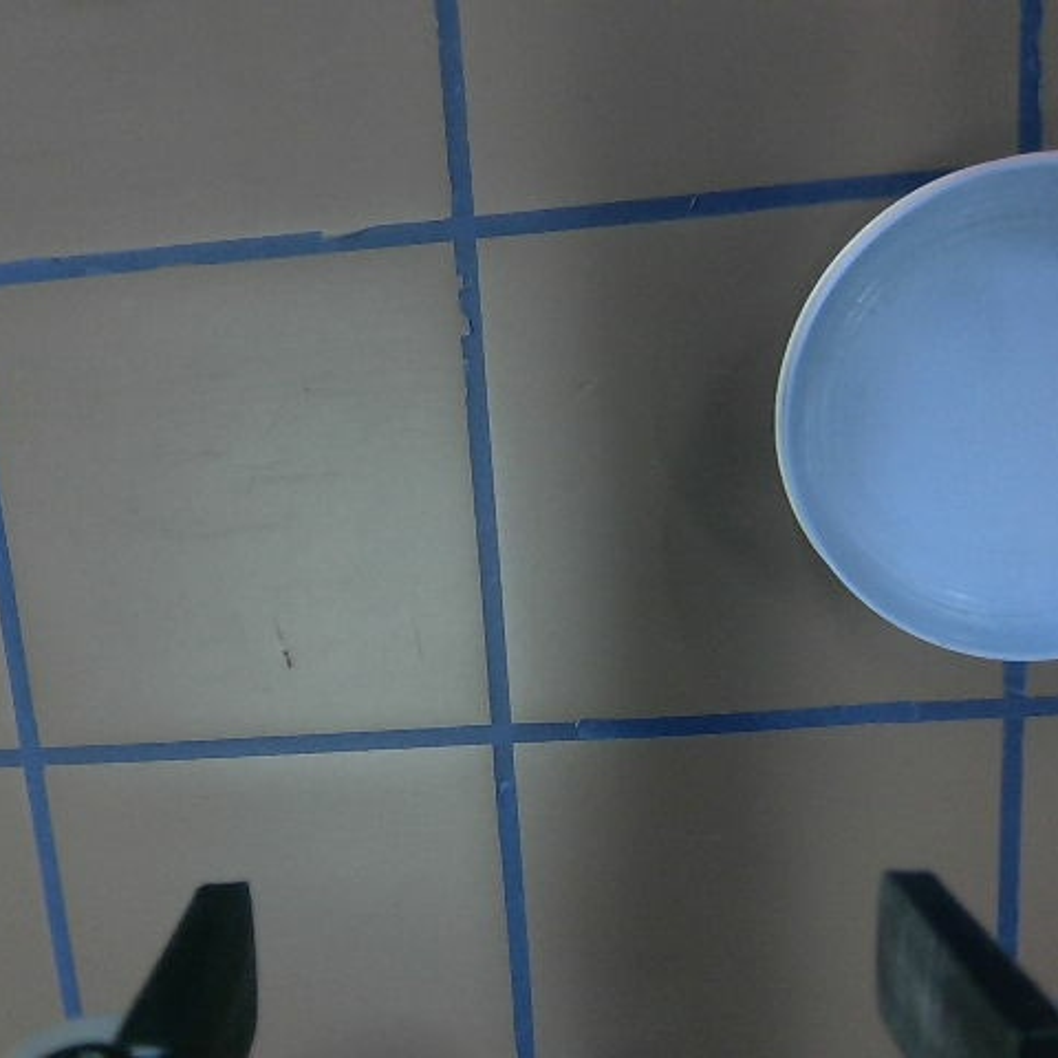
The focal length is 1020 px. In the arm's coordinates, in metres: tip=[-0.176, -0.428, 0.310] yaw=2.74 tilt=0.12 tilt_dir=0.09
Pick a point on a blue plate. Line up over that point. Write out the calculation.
Blue plate: pixel (981, 380)
Spot straight below the gripper: (584, 536)
Gap right in the image ≈ 0.173 m
Gap up in the image ≈ 0.070 m
Image right, in the arm's axes = (cos(yaw), sin(yaw)) = (cos(2.74), sin(2.74)) = (-0.920, 0.391)
Image up, in the arm's axes = (-sin(yaw), cos(yaw)) = (-0.391, -0.920)
Move = gap right × image right + gap up × image up = 0.173 × (-0.920, 0.391) + 0.070 × (-0.391, -0.920) = (-0.187, 0.003) m
Goal = tip + move = (-0.176, -0.428) + (-0.187, 0.003) = (-0.363, -0.425) m
Distance to move = √((-0.187)² + 0.003²) = 0.187 m
Lined up before the move (within 0.02 m)? 0.187 ≥ 0.02, so no
